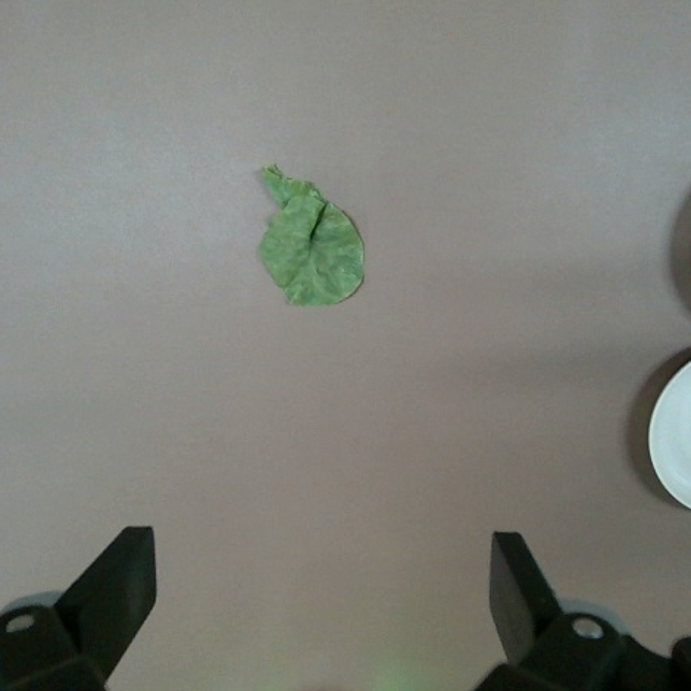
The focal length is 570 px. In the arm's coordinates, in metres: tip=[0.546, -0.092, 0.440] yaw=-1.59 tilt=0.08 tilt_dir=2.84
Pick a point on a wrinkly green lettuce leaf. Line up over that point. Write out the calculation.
Wrinkly green lettuce leaf: at (312, 249)
Where the gripper would land: (360, 332)
Error right in the image ≈ -0.048 m
Error up in the image ≈ 0.087 m
Image right, in the arm's axes = (cos(yaw), sin(yaw)) = (cos(-1.59), sin(-1.59)) = (-0.019, -1.000)
Image up, in the arm's axes = (-sin(yaw), cos(yaw)) = (1.000, -0.019)
Move = error right * image right + error up * image up = -0.048 * (-0.019, -1.000) + 0.087 * (1.000, -0.019) = (0.088, 0.046) m
New position = tip + move = (0.546, -0.092) + (0.088, 0.046) = (0.634, -0.046) m
Distance to move = sqrt(0.088^2 + 0.046^2) = 0.099 m
Lined up already (within 0.02 m)? 0.099 >= 0.02, so no
